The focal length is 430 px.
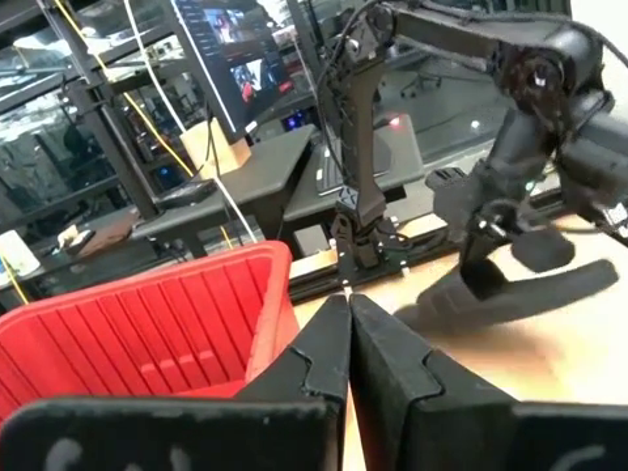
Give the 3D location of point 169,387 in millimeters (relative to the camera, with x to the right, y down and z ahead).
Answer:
(-223, 234, 643)

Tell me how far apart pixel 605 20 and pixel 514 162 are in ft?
10.308

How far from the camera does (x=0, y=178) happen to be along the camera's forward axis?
136.68 inches

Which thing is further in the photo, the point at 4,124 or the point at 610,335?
the point at 4,124

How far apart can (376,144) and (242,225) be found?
1.562 feet

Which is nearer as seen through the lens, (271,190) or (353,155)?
(353,155)

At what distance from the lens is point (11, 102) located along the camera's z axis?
324.1cm

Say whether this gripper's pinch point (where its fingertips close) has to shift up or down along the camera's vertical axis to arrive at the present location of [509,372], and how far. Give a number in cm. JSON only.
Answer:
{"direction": "down", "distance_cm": 13.9}

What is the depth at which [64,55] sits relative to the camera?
3150 mm

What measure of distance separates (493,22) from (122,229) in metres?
2.000

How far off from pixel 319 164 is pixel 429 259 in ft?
1.935

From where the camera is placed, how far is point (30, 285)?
2.095 meters

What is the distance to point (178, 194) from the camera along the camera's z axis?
117.4cm

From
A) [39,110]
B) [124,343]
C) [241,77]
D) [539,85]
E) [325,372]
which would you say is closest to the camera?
[325,372]

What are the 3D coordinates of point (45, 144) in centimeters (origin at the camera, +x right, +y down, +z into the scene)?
(-219.7, -74.2, 340.5)

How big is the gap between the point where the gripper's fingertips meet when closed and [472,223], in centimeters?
39.7

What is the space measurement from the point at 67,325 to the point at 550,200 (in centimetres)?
80.5

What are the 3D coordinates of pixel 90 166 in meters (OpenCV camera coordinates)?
(-1.859, -0.571, 3.485)

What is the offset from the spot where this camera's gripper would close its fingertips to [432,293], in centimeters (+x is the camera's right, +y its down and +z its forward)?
(16.3, 6.4, 50.6)

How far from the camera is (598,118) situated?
38.6 centimetres

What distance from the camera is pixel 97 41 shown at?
9.966 feet

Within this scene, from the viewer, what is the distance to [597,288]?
0.513 meters

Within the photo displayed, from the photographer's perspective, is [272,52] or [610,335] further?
[272,52]

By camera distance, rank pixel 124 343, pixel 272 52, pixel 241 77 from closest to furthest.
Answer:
pixel 124 343, pixel 241 77, pixel 272 52

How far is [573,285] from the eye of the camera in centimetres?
51.8

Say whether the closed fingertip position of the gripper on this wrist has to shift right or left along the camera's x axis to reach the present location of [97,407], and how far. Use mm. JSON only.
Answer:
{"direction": "left", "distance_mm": 26}
